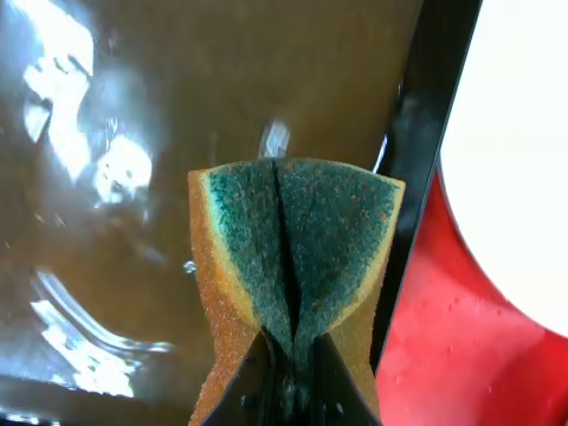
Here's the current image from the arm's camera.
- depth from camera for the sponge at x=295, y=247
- Looks like 3.7 in.
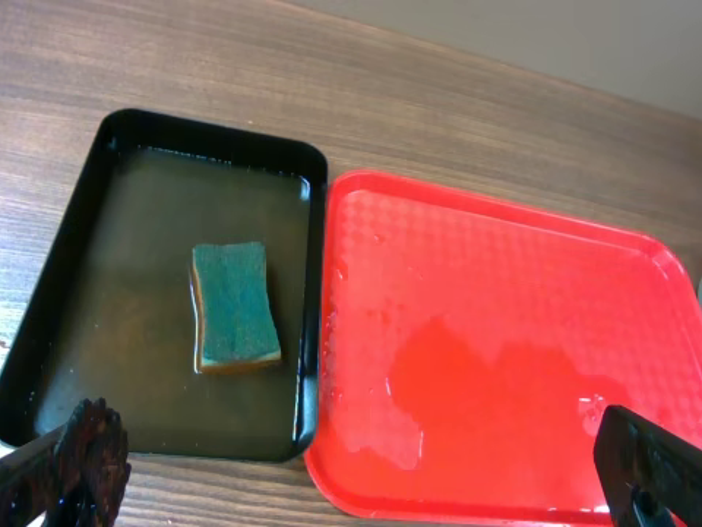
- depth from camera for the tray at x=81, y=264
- Looks like 13.9 in.
